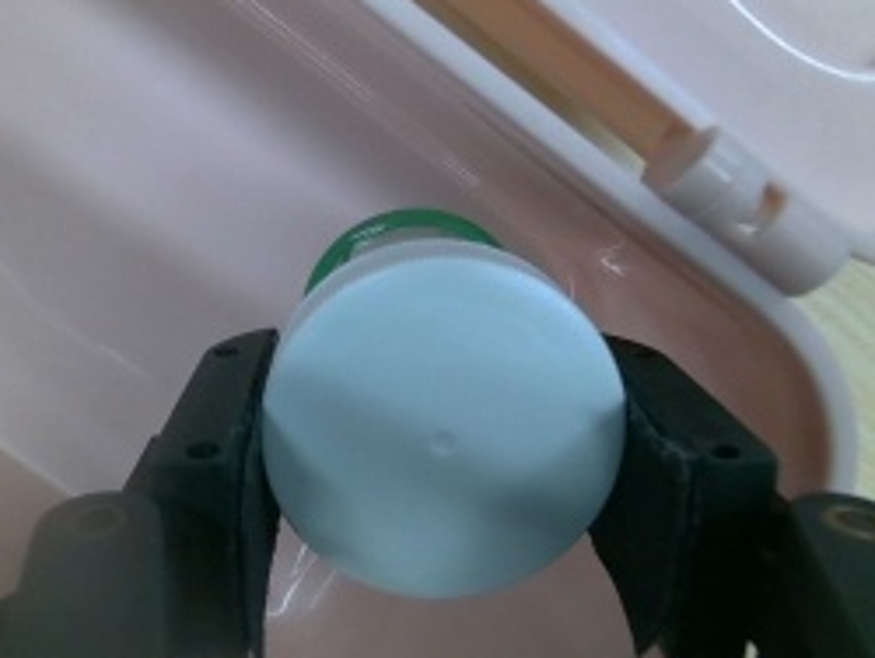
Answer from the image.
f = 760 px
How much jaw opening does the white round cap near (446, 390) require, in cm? 4.0 cm
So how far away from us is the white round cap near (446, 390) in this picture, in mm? 83 mm
